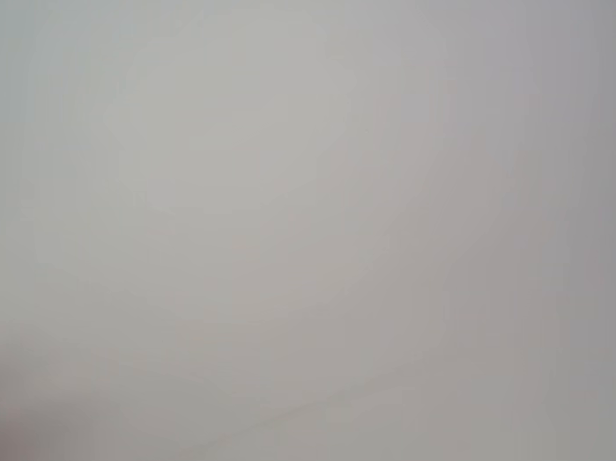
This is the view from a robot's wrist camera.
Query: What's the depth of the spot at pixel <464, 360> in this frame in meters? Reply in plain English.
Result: The spot at pixel <464, 360> has a depth from the camera of 0.598 metres.
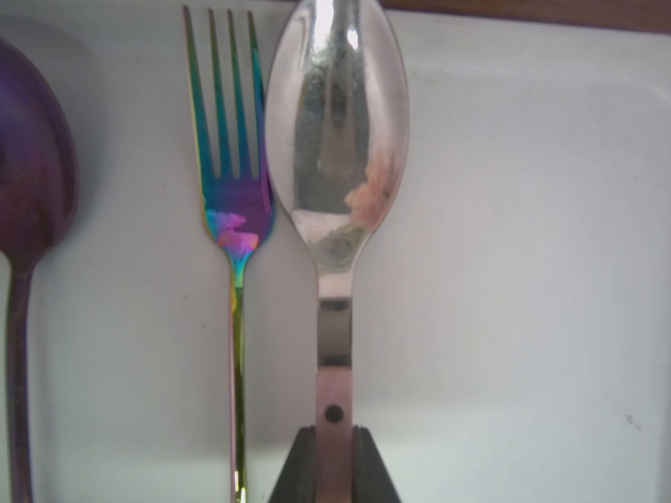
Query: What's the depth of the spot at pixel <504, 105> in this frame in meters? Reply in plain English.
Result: The spot at pixel <504, 105> has a depth from the camera of 0.113 metres.
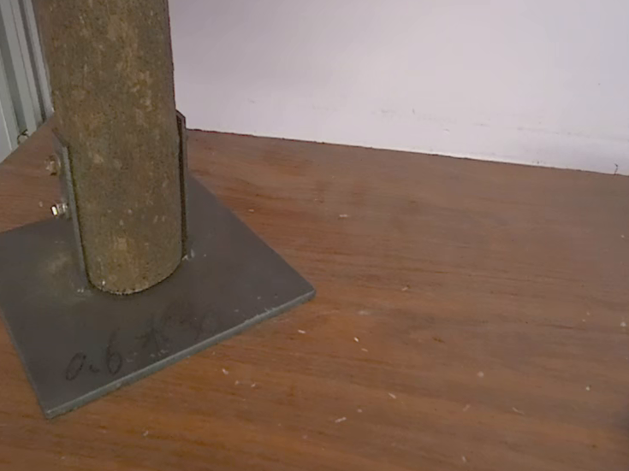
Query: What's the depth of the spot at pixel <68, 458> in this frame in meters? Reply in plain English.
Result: The spot at pixel <68, 458> has a depth from the camera of 0.232 metres.
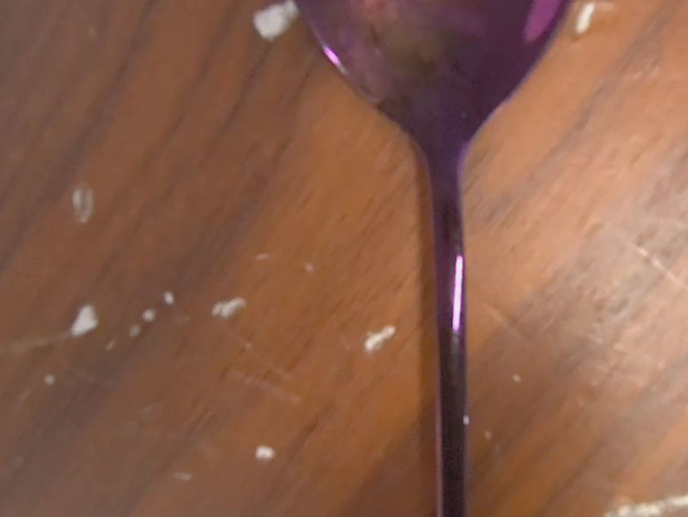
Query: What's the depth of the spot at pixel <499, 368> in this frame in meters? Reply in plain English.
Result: The spot at pixel <499, 368> has a depth from the camera of 0.084 metres.
